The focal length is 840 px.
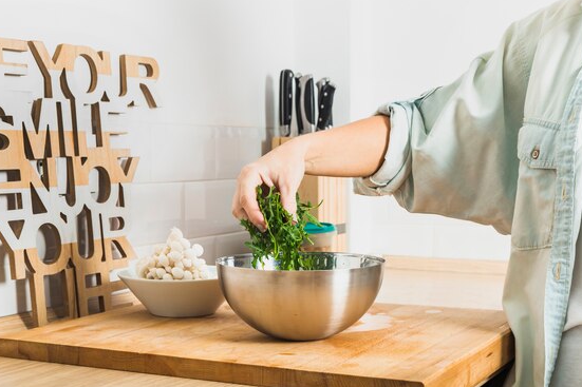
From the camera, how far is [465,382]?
112 cm

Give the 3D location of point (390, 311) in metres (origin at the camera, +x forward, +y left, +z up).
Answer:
(1.43, -0.17, -0.20)

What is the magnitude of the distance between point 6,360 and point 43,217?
254 millimetres

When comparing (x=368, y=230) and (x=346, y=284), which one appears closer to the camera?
(x=346, y=284)

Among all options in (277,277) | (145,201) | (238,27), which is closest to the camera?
(277,277)

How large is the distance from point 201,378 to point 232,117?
3.24 feet

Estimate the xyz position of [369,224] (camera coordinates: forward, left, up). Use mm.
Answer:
(2322, -215, -84)

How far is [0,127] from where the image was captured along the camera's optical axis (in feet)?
4.39

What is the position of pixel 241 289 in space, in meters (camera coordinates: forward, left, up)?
(1.20, 0.07, -0.14)

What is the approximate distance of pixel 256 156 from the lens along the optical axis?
2087 mm

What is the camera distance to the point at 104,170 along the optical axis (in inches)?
59.6

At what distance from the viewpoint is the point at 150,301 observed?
140cm

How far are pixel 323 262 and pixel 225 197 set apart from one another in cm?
60

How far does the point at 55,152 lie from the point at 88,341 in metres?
0.36

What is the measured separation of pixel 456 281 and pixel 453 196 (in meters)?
0.68

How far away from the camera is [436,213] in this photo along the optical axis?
4.83 ft

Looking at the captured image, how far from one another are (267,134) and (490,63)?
821 millimetres

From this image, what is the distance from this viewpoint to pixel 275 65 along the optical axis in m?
2.16

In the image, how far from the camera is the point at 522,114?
1.42 m

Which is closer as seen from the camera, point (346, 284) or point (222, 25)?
point (346, 284)

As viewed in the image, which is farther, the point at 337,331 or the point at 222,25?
the point at 222,25

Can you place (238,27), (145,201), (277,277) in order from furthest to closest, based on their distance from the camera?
(238,27)
(145,201)
(277,277)

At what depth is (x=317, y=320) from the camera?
3.87 ft
